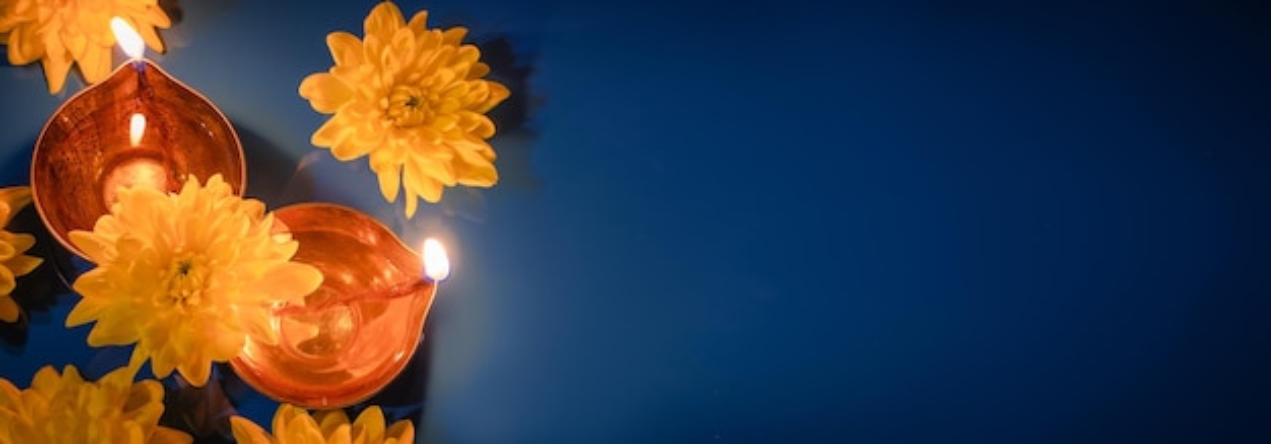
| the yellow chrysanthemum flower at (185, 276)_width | 6.3 cm |
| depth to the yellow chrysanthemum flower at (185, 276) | 36.0 cm |
